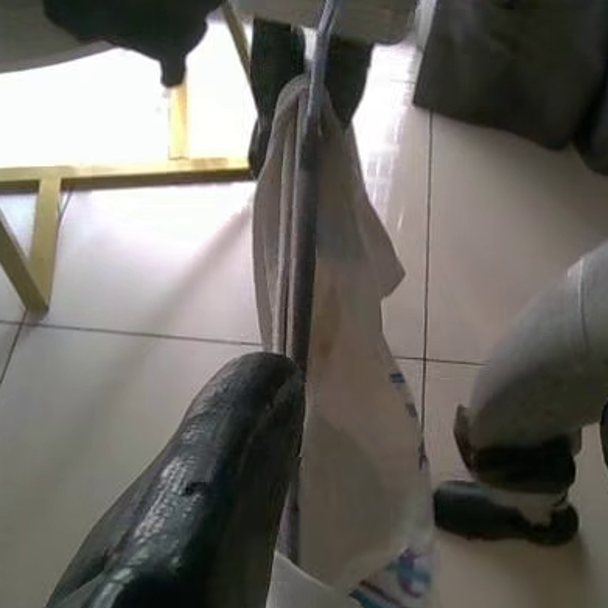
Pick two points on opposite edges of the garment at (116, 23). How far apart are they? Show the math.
Physical span ≈ 12.9 cm
Endpoints: (53, 23), (206, 23)
Span in the image = 206 - 53 = 153 px
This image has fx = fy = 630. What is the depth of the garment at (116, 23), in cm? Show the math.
Distance from the camera = focal length · physical span / span in the image = 630 · 12.9 / 153 = 53.1 cm
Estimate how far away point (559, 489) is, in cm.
52.0
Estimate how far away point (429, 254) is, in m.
1.006
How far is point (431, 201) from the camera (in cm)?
106.0
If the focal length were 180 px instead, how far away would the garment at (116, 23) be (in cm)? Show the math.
Distance from the camera = focal length · physical span / span in the image = 180 · 12.9 / 153 = 15.2 cm
